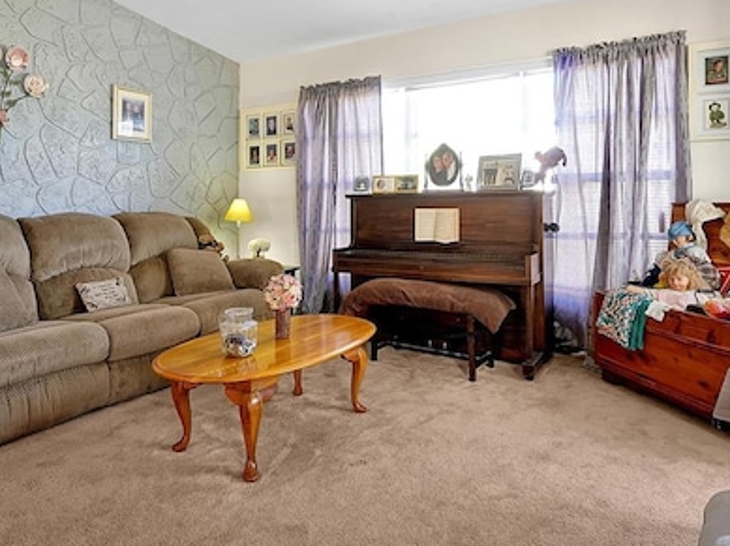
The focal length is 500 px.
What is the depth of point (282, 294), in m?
2.55
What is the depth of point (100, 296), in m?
3.34
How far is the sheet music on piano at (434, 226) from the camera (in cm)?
382.0
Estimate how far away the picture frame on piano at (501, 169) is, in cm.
372.9
